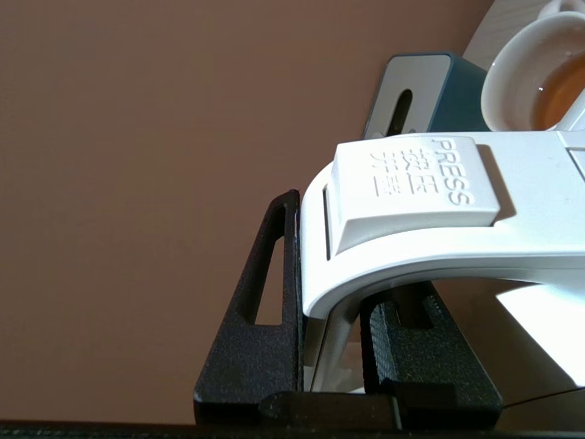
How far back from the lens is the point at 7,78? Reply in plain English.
The depth of the point at 7,78 is 0.374 m.

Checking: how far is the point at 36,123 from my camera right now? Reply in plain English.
Looking through the camera, the point at 36,123 is about 0.393 m away.

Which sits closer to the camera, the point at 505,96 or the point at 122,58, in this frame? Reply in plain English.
For the point at 505,96 versus the point at 122,58, closer to the camera is the point at 505,96.

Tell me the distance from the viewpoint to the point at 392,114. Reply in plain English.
Along the camera's viewing axis, the point at 392,114 is 0.451 m out.

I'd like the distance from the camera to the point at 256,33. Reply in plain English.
The depth at the point at 256,33 is 0.430 m.

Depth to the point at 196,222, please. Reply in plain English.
The depth at the point at 196,222 is 0.475 m.

